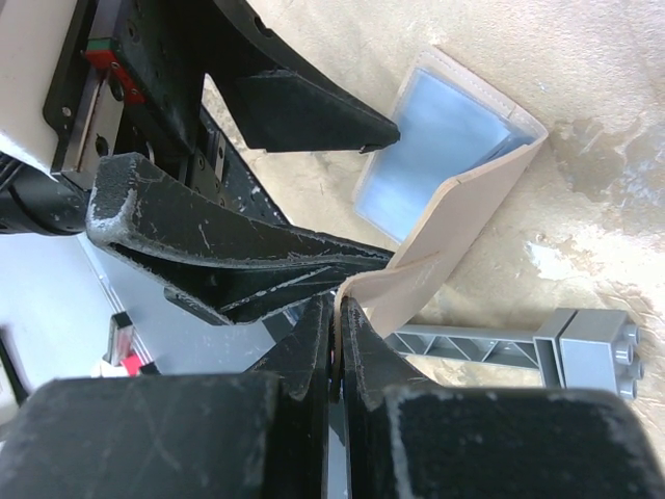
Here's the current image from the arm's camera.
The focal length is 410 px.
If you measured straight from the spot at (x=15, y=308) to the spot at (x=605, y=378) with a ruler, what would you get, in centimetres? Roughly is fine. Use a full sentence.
The direct distance between the spot at (x=15, y=308) and the spot at (x=605, y=378) works out to 269 centimetres.
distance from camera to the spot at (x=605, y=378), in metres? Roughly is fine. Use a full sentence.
From where the picture was taken, the spot at (x=605, y=378) is about 0.16 metres away.
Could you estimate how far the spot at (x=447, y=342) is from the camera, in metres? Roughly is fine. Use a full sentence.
In camera coordinates, the spot at (x=447, y=342) has a depth of 0.23 metres.
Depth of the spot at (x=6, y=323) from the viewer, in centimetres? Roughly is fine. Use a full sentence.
The distance between the lens and the spot at (x=6, y=323) is 208 centimetres.
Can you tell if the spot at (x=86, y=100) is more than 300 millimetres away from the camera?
No.
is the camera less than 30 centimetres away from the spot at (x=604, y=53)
Yes.
